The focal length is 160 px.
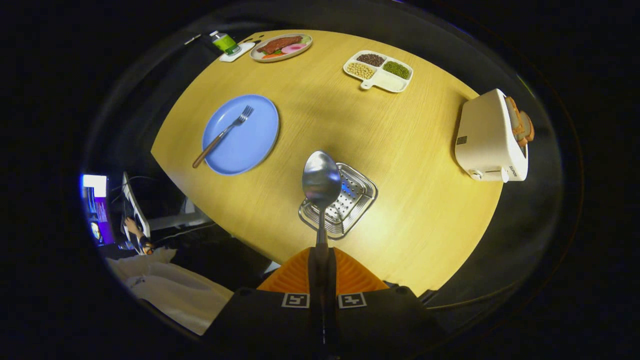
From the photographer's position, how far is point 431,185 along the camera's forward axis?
0.912 ft

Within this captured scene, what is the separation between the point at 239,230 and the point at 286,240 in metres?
0.115

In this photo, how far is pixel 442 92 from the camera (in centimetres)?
27.6

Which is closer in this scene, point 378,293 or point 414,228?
point 378,293

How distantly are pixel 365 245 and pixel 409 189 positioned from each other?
148 millimetres

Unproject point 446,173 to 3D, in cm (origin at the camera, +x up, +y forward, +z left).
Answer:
(3.2, 27.5, -25.8)

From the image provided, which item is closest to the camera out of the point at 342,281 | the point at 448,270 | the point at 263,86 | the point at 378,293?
the point at 378,293

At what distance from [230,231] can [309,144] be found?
0.946 ft

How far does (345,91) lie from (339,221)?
0.317 m

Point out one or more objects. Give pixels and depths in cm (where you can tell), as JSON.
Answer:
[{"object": "blue plate", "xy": [249, 142], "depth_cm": 31.6}, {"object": "fork", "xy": [223, 135], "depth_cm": 31.0}, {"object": "metal spoon", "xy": [321, 182], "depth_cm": 15.9}, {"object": "white toaster", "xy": [488, 137]}, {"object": "wire cutlery holder", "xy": [357, 198]}]

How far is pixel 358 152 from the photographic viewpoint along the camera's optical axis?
0.296m

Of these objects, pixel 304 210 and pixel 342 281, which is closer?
pixel 342 281

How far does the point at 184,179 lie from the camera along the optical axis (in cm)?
34.1

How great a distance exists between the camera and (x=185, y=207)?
1158 millimetres

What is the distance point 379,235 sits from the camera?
0.284 metres

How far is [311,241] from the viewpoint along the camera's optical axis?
0.991ft

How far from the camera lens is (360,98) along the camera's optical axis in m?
0.301

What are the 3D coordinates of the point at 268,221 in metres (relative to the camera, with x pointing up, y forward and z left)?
(-0.082, 0.312, 0.114)
